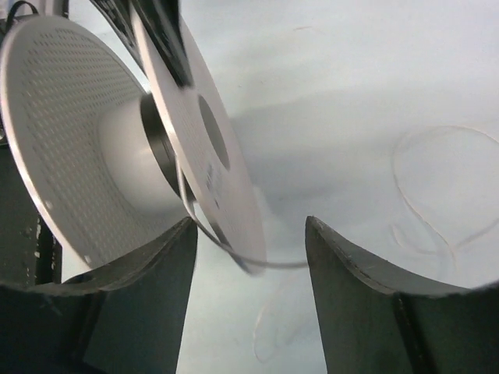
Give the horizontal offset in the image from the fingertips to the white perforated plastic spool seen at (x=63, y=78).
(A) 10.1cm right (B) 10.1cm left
(B)
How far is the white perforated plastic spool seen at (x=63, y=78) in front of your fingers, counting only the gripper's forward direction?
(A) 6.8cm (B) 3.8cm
(A)
